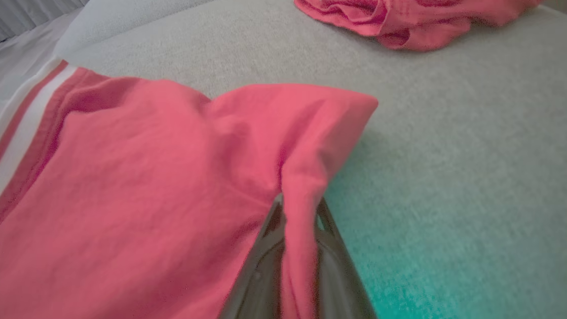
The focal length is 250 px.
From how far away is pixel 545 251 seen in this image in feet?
0.270

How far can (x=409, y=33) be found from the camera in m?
0.174

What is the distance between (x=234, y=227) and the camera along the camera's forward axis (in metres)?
0.095

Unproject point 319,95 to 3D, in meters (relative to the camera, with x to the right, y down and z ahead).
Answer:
(0.016, -0.028, 0.111)

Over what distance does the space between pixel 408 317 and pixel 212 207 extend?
0.083m

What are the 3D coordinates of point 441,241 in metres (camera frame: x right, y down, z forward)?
(0.063, 0.033, 0.094)

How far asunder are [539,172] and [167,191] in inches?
6.39

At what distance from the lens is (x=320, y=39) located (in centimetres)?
22.0

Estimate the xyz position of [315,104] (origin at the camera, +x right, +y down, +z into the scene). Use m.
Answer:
(0.014, -0.024, 0.109)

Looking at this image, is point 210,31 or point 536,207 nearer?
point 536,207

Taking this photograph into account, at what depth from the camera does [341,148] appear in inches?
4.16

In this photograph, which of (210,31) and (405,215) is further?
(210,31)

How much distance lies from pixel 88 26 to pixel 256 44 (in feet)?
1.597

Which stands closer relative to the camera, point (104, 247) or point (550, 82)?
point (104, 247)

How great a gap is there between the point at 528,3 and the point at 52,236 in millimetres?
327

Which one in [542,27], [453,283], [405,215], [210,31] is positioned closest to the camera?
[453,283]

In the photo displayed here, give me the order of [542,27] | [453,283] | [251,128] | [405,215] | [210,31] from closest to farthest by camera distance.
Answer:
1. [453,283]
2. [405,215]
3. [251,128]
4. [542,27]
5. [210,31]

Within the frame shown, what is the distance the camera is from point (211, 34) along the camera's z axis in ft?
0.886

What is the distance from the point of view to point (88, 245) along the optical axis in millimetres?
98

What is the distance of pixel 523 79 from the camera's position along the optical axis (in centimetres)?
13.9

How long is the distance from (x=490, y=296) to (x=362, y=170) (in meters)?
0.070

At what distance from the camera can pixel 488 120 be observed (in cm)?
12.6

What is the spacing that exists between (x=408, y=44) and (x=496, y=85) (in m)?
0.062
